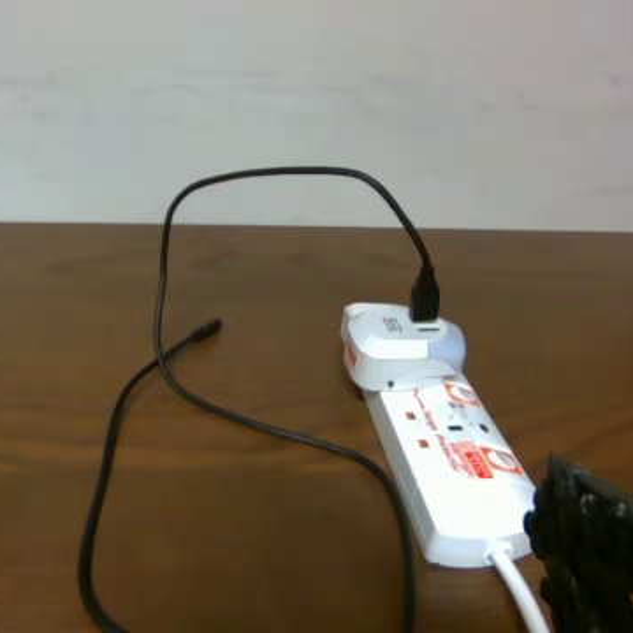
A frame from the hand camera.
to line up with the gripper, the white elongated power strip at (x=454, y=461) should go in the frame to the left.
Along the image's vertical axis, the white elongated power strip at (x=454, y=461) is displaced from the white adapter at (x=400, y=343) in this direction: down.
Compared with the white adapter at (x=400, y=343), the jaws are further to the left in the image.
